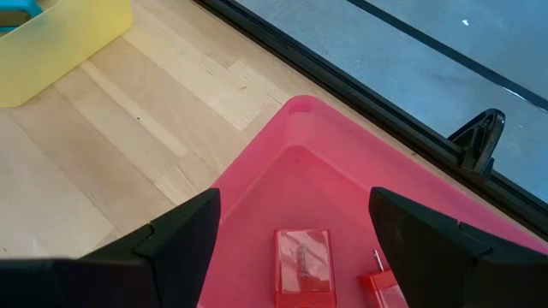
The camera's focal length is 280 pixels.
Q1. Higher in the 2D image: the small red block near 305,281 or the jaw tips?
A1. the jaw tips

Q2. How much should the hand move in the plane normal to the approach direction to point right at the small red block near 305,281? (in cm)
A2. right 1.3 cm and down 10.3 cm

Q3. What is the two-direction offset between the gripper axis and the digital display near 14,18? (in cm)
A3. left 28.8 cm and up 8.7 cm

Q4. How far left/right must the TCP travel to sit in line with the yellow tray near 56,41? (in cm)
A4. left 22.3 cm

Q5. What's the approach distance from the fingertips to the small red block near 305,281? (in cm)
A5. approx. 6.2 cm

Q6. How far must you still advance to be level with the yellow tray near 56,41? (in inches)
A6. approx. 7.7 in

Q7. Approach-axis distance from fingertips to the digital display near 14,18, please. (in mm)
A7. approx. 232 mm

